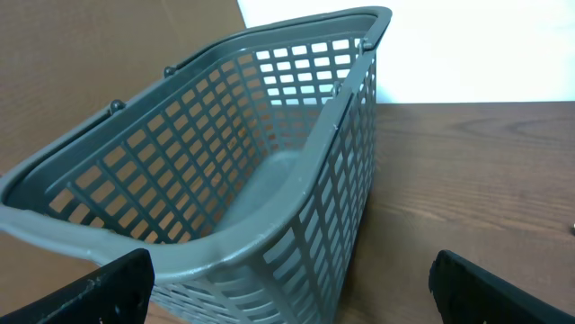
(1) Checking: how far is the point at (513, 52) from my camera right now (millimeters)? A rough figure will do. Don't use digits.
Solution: Five hundred thirty-eight millimetres
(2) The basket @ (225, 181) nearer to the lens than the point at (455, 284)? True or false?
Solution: False
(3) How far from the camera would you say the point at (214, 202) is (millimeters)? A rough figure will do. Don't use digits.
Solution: Four hundred seventy-eight millimetres
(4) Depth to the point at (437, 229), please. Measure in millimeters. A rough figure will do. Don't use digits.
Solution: Four hundred fifteen millimetres
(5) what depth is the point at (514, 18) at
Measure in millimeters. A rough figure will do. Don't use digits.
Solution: Five hundred seven millimetres
